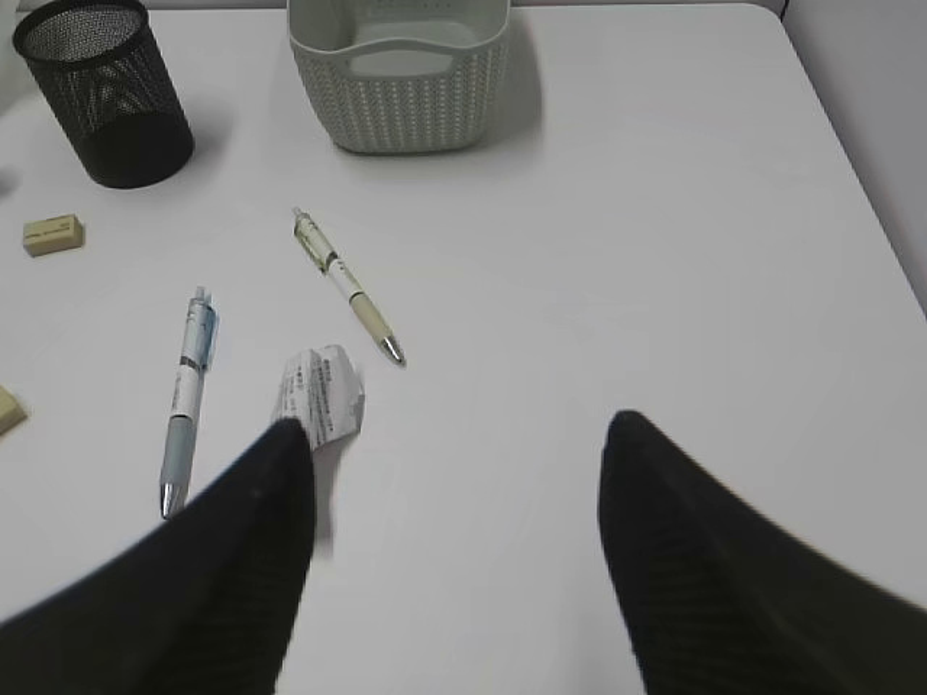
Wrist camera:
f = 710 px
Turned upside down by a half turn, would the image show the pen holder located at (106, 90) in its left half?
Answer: no
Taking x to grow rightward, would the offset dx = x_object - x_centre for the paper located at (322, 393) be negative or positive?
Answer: negative
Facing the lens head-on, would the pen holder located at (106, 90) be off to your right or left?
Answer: right
